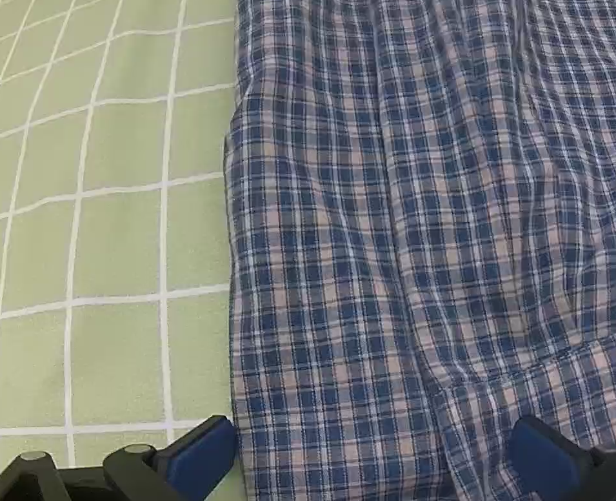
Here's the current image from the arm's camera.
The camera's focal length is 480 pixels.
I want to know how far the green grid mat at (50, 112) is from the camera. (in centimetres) about 19.7 centimeters
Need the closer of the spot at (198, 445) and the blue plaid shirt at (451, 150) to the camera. the spot at (198, 445)
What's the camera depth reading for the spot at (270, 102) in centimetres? about 17.9 centimeters
